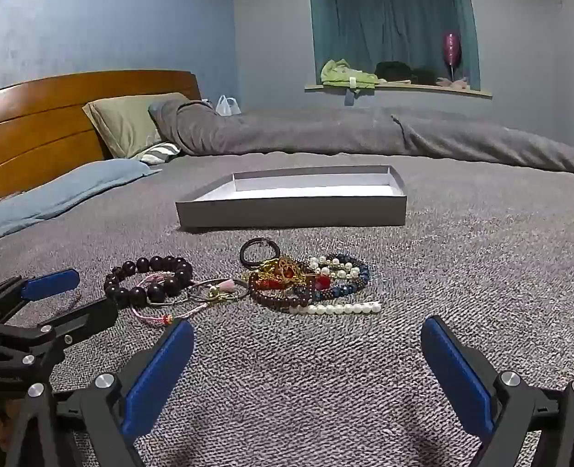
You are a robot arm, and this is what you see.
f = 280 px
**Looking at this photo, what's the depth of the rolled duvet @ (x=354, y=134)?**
0.83 m

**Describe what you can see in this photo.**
A pile of bracelets and beaded jewellery lies on a grey bed cover, with a shallow open box behind it. Black gripper jaws with blue pads reach in from the left and right edges. Further back are a wooden headboard, pillows, a bunched-up grey cover and a window with a curtain.

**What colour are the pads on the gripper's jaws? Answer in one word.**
Blue

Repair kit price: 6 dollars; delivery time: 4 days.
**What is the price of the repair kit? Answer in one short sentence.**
The repair kit costs 6 dollars.

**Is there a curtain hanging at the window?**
Yes, a curtain is hanging at the window.

